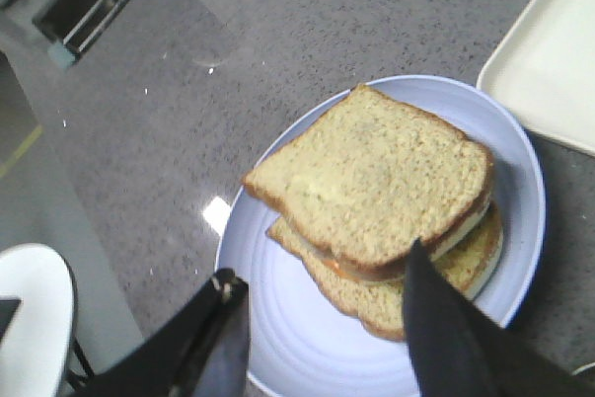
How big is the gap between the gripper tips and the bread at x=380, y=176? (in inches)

6.4 inches

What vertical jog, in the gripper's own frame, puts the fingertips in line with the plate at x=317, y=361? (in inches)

5.6 inches down

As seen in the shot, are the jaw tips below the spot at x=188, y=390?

no

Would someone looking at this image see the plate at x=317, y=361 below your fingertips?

yes

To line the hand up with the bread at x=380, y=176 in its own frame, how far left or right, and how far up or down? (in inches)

1.3 inches right, 1.2 inches down

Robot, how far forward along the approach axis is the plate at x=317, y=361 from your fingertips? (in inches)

5.4 inches

